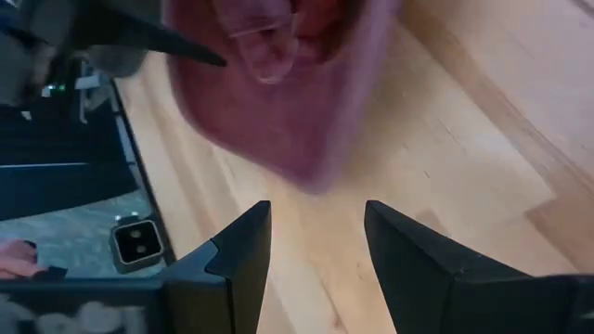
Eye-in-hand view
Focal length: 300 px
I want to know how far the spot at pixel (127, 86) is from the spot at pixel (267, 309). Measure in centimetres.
about 35.5 centimetres

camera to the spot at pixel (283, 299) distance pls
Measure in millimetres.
about 224 millimetres

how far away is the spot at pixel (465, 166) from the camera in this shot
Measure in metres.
about 0.135 metres

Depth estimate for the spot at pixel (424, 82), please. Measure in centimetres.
about 14.5 centimetres

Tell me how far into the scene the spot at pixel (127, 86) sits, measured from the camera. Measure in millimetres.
about 416 millimetres

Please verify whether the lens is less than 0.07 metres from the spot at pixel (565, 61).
no

